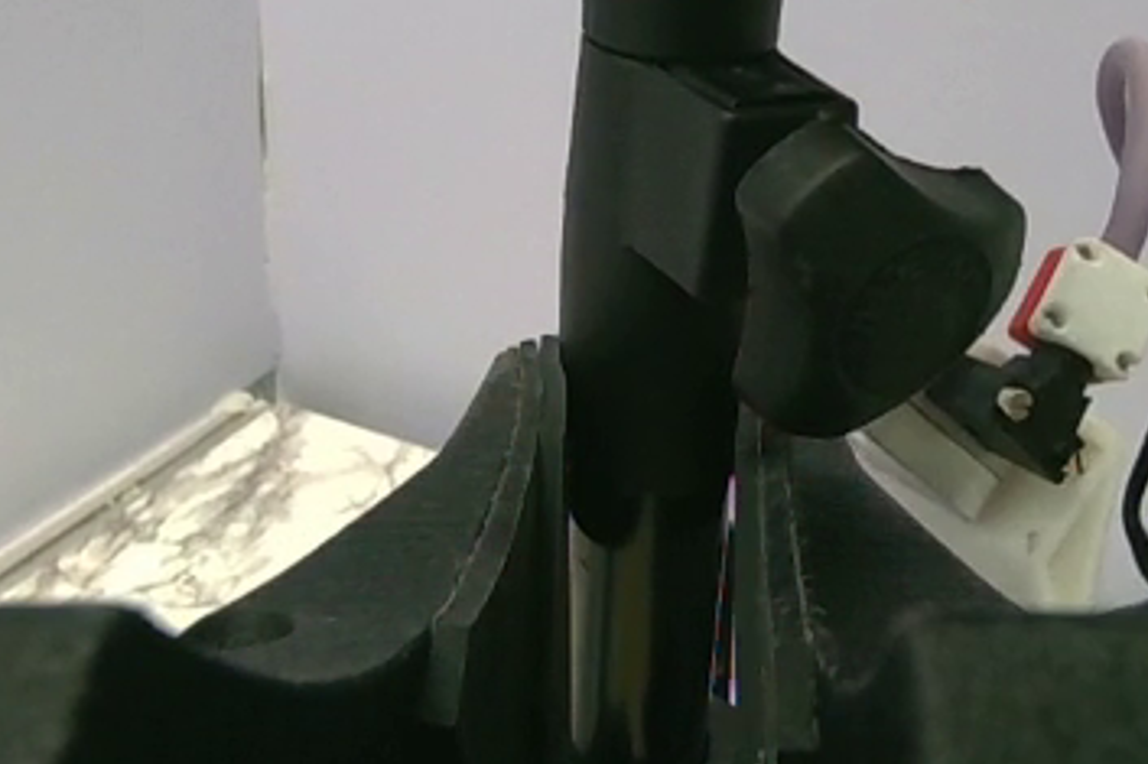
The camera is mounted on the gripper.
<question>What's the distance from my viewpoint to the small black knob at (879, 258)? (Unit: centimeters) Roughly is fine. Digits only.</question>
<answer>10</answer>
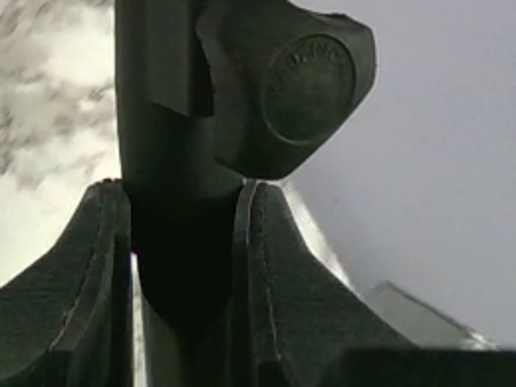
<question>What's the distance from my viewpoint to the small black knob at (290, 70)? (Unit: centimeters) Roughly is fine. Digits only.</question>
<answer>10</answer>
